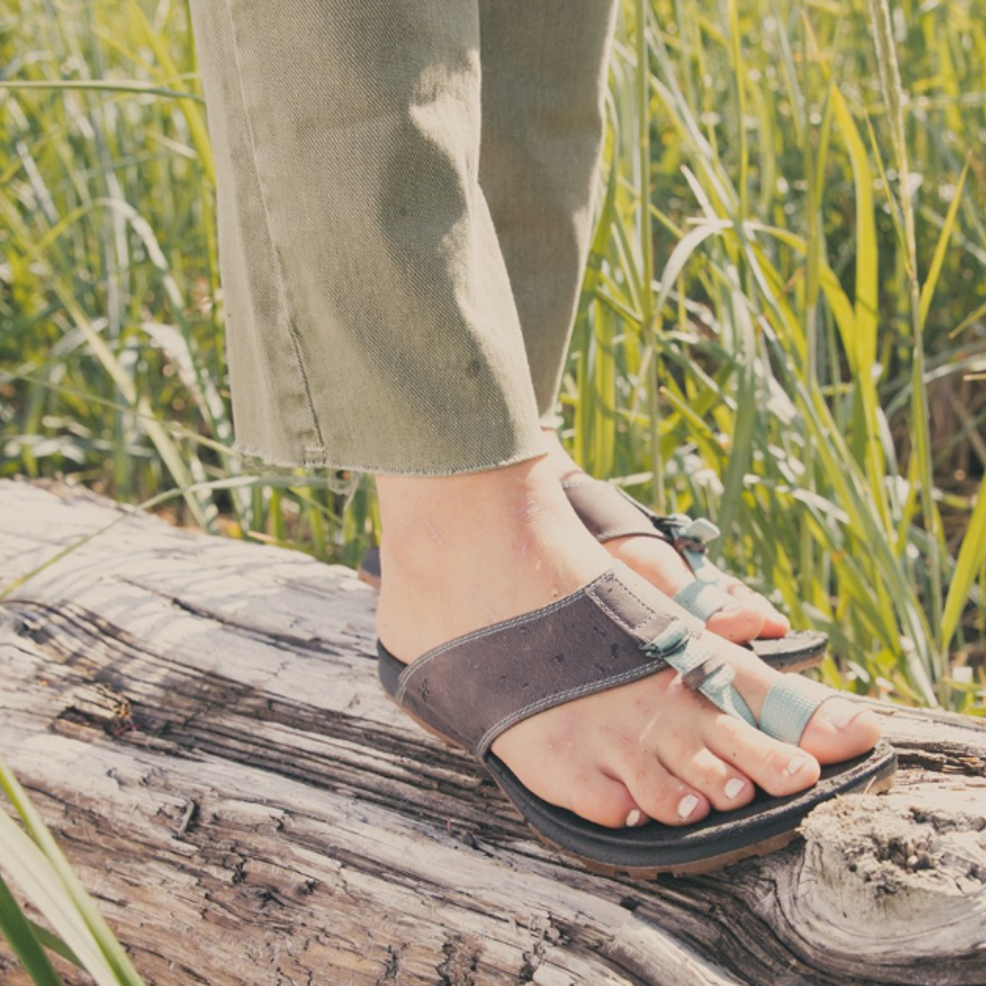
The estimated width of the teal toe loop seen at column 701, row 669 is 1.7 centimeters.
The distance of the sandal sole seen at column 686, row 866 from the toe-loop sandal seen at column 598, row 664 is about 9.3 centimeters.
